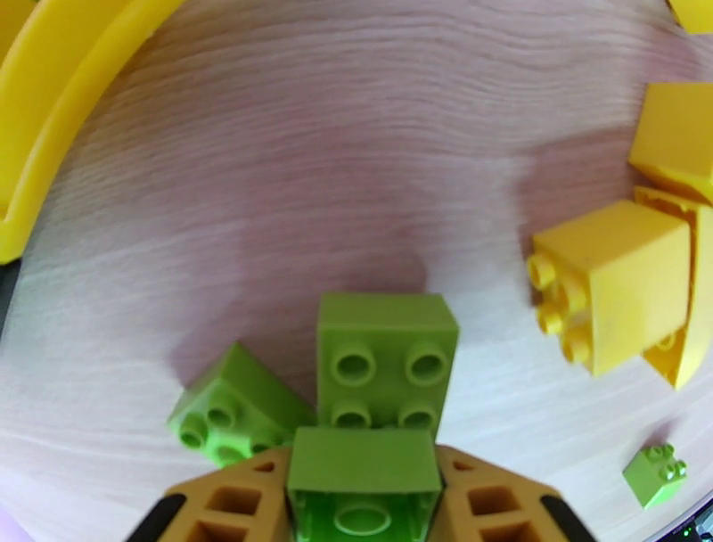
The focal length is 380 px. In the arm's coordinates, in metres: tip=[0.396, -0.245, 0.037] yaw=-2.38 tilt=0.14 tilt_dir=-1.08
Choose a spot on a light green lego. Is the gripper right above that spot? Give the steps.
Light green lego: at (239, 413)
Going straight down, the gripper lands at: (367, 461)
Gap right in the image ≈ -0.034 m
Gap up in the image ≈ 0.011 m
Image right, in the arm's axes = (cos(yaw), sin(yaw)) = (cos(-2.38), sin(-2.38)) = (-0.724, -0.690)
Image up, in the arm's axes = (-sin(yaw), cos(yaw)) = (0.690, -0.724)
Move = gap right × image right + gap up × image up = -0.034 × (-0.724, -0.690) + 0.011 × (0.690, -0.724) = (0.032, 0.015) m
Target = tip + move = (0.396, -0.245) + (0.032, 0.015) = (0.428, -0.230) m
Distance to move = √(0.032² + 0.015²) = 0.035 m
Lined up (within 0.02 m)? 0.035 ≥ 0.02, so no
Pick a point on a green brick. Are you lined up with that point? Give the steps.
Green brick: at (384, 345)
Going straight down, the gripper lands at: (367, 461)
Gap right in the image ≈ 0.003 m
Gap up in the image ≈ 0.035 m
Image right, in the arm's axes = (cos(yaw), sin(yaw)) = (cos(-2.38), sin(-2.38)) = (-0.724, -0.690)
Image up, in the arm's axes = (-sin(yaw), cos(yaw)) = (0.690, -0.724)
Move = gap right × image right + gap up × image up = 0.003 × (-0.724, -0.690) + 0.035 × (0.690, -0.724) = (0.022, -0.027) m
Target = tip + move = (0.396, -0.245) + (0.022, -0.027) = (0.418, -0.272) m
Distance to move = √(0.022² + (-0.027)²) = 0.035 m
Lined up (within 0.02 m)? 0.035 ≥ 0.02, so no
